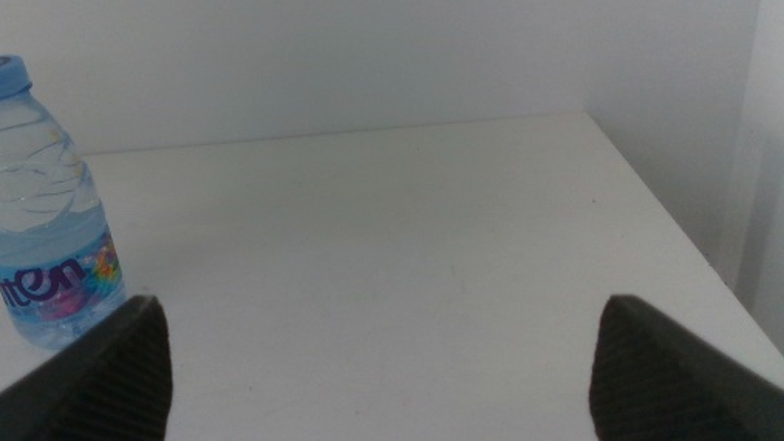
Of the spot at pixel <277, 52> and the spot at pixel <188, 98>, the spot at pixel <277, 52> is higher.
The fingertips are 17.3cm off the table.
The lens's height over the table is 25.4cm.
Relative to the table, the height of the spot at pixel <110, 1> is 14.0cm.
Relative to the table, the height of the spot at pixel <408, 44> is 7.9cm.
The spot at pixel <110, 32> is 11.3cm above the table.
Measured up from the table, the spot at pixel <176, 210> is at 0.0cm.
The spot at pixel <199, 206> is 0.0cm above the table.
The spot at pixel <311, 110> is 2.6cm above the table.
